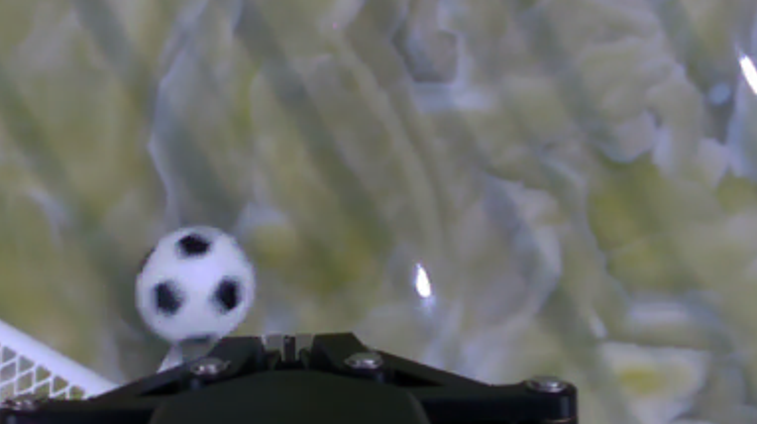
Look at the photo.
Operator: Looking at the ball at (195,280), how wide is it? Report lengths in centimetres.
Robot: 4
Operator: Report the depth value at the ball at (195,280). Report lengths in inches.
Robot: 11
